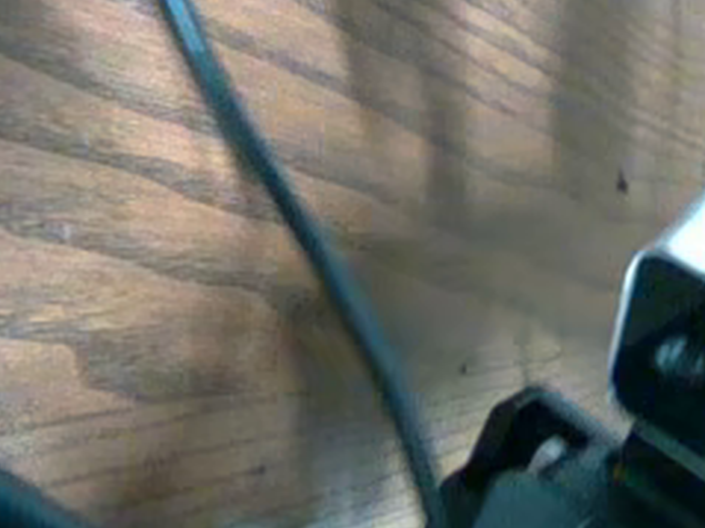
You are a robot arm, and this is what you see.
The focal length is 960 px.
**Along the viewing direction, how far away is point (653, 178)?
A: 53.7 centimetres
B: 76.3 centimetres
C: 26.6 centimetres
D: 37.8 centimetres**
D

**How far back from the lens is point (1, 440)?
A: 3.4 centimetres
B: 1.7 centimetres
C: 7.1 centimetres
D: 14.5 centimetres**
D

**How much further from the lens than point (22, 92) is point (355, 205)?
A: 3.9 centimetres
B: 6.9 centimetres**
B

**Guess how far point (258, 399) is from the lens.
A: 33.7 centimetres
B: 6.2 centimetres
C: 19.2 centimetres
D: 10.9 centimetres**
C

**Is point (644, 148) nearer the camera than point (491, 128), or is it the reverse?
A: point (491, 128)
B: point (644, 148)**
A

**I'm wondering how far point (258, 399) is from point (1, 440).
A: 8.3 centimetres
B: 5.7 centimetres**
B

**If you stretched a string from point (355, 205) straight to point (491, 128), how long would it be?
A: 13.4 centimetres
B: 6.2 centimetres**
B

